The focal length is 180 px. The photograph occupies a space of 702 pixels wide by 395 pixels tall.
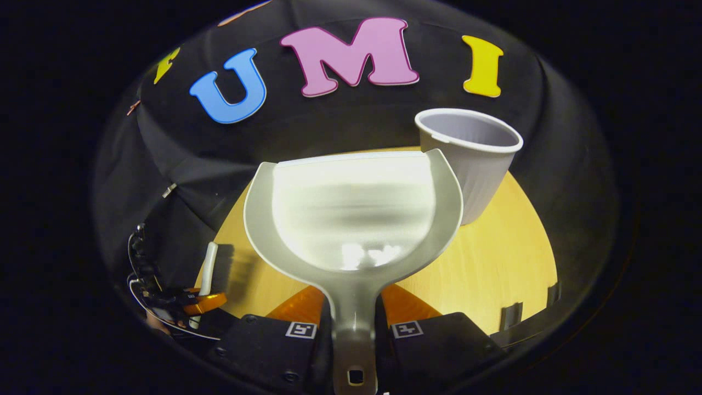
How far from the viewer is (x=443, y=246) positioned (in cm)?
11.5

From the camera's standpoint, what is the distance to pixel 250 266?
0.339 meters

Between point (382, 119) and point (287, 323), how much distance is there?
0.454 metres

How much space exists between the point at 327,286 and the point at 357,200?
0.095 m

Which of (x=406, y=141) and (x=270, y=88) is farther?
(x=406, y=141)

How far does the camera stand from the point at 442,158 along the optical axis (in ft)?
0.532

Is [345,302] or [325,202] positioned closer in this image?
[345,302]

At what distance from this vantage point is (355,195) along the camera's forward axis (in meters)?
0.173

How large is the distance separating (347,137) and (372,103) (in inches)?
5.27

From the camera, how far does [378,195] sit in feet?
0.559

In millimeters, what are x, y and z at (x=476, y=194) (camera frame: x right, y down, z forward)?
(183, -12, 211)

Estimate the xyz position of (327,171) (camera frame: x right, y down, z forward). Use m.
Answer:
(-0.026, -0.037, 0.182)

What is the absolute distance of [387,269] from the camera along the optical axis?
140mm

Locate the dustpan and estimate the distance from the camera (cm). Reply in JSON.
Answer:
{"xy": [351, 214], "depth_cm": 16.7}

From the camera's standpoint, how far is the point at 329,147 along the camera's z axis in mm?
480

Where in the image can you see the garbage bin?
(471, 159)

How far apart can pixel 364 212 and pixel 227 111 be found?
1.458 feet

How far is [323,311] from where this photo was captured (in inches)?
3.49

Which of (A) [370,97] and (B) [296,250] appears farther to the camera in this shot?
(A) [370,97]
